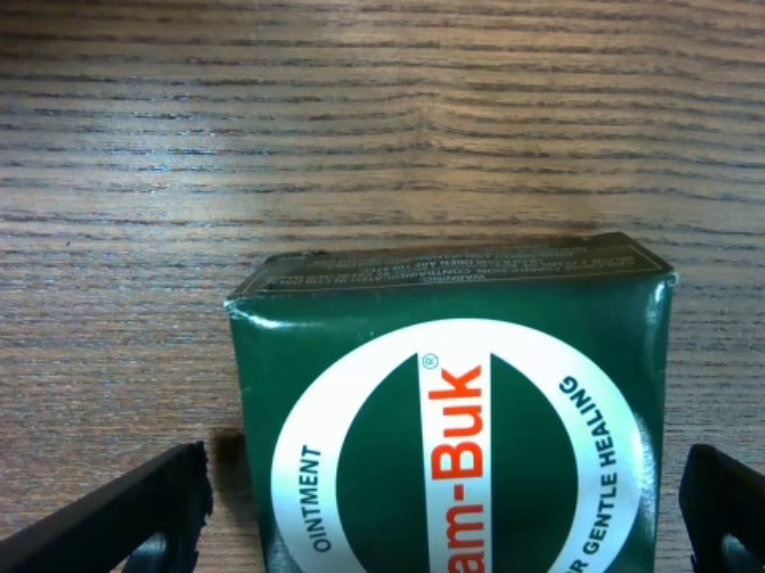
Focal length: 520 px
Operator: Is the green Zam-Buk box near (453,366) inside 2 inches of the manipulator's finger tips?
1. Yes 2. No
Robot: 1. Yes
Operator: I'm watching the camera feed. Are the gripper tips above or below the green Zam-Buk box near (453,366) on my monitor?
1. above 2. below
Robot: 2. below
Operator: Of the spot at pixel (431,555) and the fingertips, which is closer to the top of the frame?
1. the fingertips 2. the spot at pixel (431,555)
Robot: 1. the fingertips
